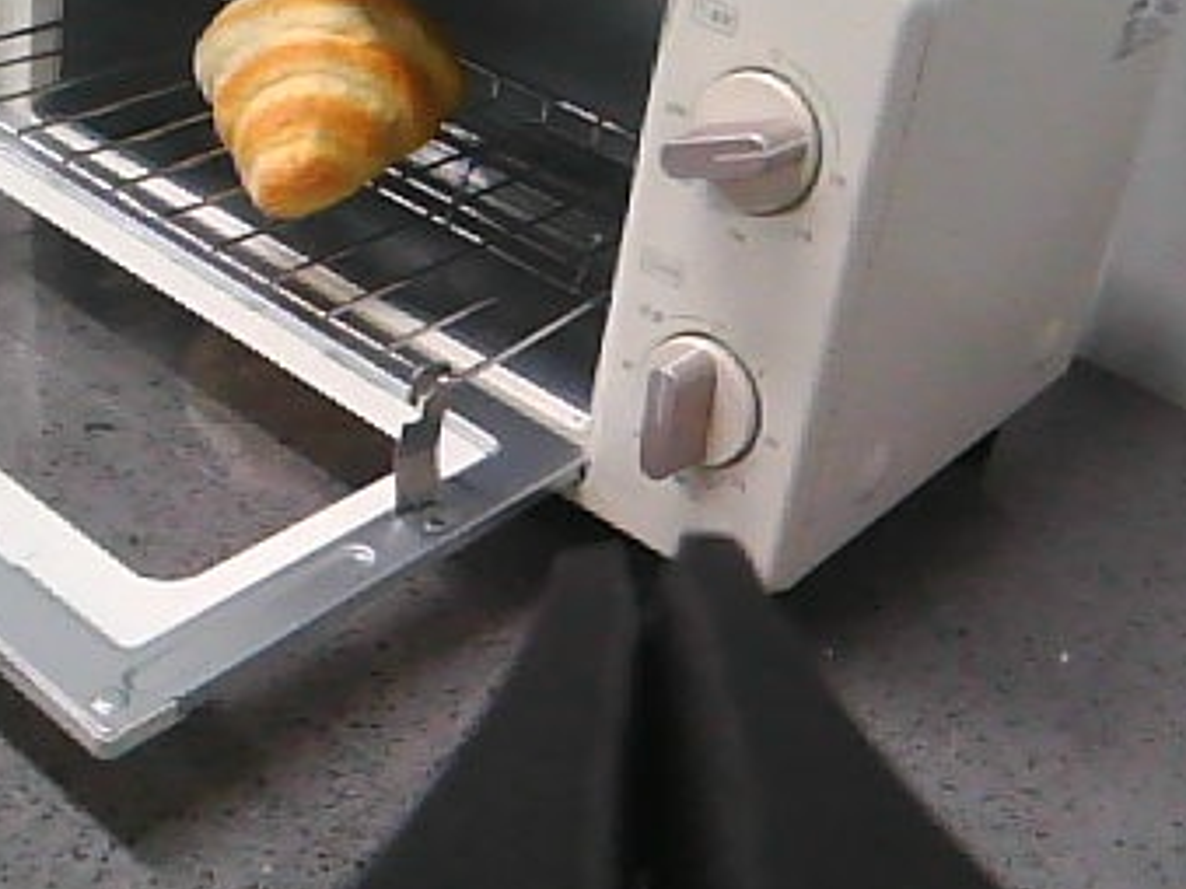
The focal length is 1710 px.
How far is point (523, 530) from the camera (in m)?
0.524
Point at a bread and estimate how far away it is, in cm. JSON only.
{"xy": [320, 68], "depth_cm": 52.4}
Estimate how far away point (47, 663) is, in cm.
38.5
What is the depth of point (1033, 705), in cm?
49.3
